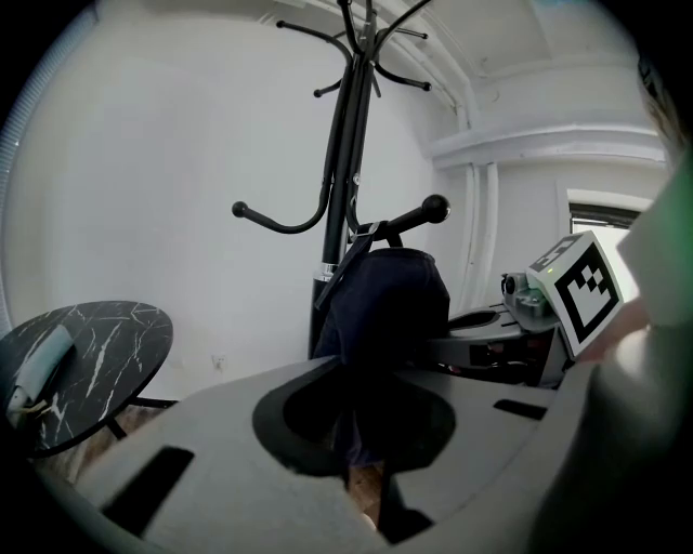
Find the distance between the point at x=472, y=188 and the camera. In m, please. 1.114 m
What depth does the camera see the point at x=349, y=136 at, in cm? 17.7 cm
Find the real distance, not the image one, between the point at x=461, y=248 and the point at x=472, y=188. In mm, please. 543 mm
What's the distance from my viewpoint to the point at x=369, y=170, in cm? 92.7 cm
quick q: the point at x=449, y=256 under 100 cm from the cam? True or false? false
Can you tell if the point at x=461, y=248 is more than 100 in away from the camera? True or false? false
